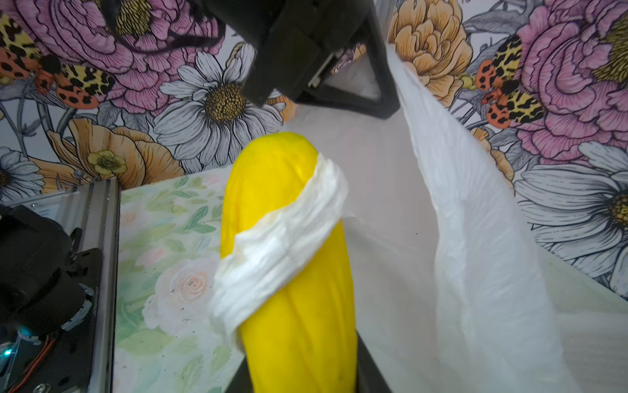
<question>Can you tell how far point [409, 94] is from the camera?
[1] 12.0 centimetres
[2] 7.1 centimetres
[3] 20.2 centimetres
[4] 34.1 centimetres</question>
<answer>1</answer>
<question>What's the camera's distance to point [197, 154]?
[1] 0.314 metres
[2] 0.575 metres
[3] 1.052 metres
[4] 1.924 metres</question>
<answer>2</answer>
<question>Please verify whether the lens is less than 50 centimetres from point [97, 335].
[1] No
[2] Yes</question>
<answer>2</answer>
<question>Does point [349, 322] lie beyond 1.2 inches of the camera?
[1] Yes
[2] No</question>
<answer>1</answer>
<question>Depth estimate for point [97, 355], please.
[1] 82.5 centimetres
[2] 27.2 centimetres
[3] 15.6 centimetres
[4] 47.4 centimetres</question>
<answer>2</answer>
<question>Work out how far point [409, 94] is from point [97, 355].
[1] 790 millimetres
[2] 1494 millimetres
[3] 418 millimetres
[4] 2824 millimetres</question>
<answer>3</answer>
